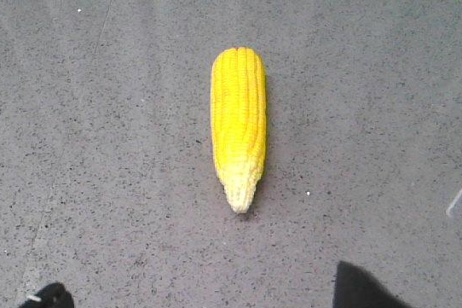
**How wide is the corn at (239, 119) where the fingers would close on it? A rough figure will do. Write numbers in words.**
Five centimetres.

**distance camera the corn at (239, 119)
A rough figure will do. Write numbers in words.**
Thirty-four centimetres.

